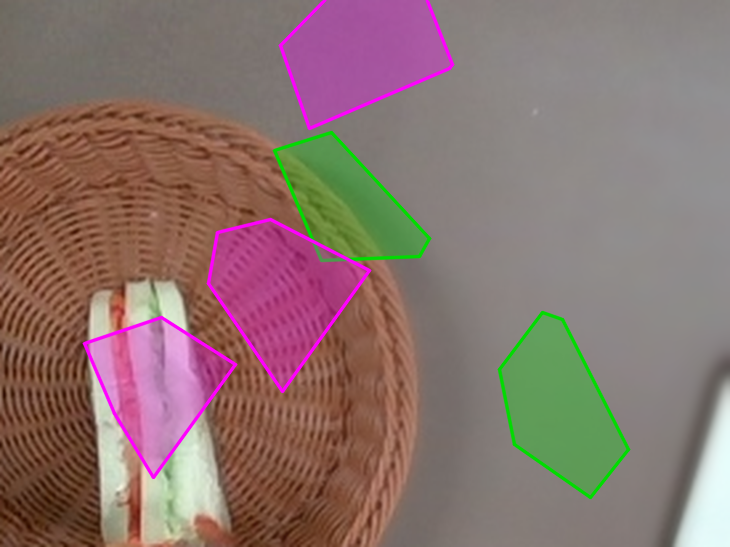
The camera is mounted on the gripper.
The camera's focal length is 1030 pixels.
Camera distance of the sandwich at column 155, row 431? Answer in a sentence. Measured from the camera, the sandwich at column 155, row 431 is 49.0 centimeters away.
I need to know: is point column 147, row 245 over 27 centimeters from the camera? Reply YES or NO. YES
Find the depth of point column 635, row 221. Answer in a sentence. In this image, the depth of point column 635, row 221 is roughly 56.4 centimeters.
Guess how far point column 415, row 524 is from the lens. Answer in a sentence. The distance from the camera to point column 415, row 524 is 57.8 centimeters.
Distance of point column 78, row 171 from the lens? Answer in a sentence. From the viewpoint of this photo, point column 78, row 171 is 54.9 centimeters away.
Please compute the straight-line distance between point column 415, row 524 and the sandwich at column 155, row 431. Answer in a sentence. distance from point column 415, row 524 to the sandwich at column 155, row 431 is roughly 17.1 centimeters
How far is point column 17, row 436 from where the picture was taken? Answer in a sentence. The depth of point column 17, row 436 is 57.3 centimeters.
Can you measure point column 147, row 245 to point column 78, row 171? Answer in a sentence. The segment joining point column 147, row 245 and point column 78, row 171 has a length of 5.1 centimeters.
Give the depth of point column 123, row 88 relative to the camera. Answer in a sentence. Relative to the camera, point column 123, row 88 sits at a depth of 57.0 centimeters.
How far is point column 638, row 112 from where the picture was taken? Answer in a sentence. The picture puts point column 638, row 112 at a depth of 56.1 centimeters.
